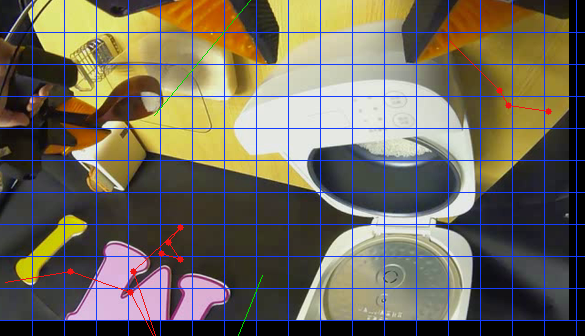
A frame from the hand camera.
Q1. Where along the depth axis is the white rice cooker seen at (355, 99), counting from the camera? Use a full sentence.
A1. In camera coordinates, the white rice cooker seen at (355, 99) has a depth of 0.217 m.

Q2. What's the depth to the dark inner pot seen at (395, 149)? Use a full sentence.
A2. The estimated depth of the dark inner pot seen at (395, 149) from the camera is 0.451 m.

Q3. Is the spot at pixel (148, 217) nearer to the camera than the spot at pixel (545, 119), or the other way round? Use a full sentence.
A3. The spot at pixel (545, 119) and the spot at pixel (148, 217) differ in depth, and the closer of them is the spot at pixel (545, 119).

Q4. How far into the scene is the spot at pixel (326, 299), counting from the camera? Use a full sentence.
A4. The spot at pixel (326, 299) lies at roughly 0.391 m from the camera.

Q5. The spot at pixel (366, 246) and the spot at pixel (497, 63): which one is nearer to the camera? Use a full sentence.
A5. In the depth comparison of the spot at pixel (366, 246) and the spot at pixel (497, 63), the closer one is the spot at pixel (497, 63).

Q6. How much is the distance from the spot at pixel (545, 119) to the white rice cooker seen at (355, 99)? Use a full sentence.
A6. A string stretched from the spot at pixel (545, 119) to the white rice cooker seen at (355, 99) would measure 0.338 m.

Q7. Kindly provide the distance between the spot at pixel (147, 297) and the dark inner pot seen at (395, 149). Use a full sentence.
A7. The vector from the spot at pixel (147, 297) to the dark inner pot seen at (395, 149) has a length of 0.593 m.

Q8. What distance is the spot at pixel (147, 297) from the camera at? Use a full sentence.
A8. In this image, the depth of the spot at pixel (147, 297) is roughly 0.505 m.

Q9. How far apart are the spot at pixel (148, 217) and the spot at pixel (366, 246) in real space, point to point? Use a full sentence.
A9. The segment joining the spot at pixel (148, 217) and the spot at pixel (366, 246) has a length of 0.549 m.

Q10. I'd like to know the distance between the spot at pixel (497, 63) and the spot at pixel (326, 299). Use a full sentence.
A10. The distance separating the spot at pixel (497, 63) and the spot at pixel (326, 299) is roughly 0.452 m.

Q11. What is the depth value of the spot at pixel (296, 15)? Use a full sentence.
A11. The z-distance from the camera to the spot at pixel (296, 15) is 0.348 m.

